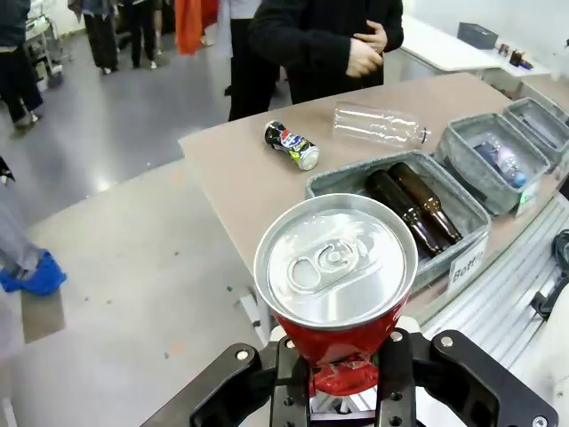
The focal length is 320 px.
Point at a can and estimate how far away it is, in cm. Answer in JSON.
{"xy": [303, 151], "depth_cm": 63.4}
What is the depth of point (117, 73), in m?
2.84
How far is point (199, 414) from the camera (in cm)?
7.9
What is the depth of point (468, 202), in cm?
52.6
